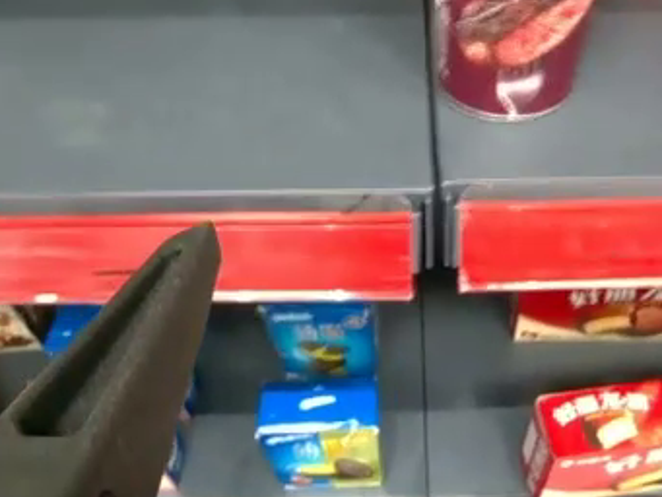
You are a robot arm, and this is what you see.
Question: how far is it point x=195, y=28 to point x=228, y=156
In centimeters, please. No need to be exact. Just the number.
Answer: 12

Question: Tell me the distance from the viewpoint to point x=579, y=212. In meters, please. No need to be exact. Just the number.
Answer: 0.25

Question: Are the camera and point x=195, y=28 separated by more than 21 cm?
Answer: Yep

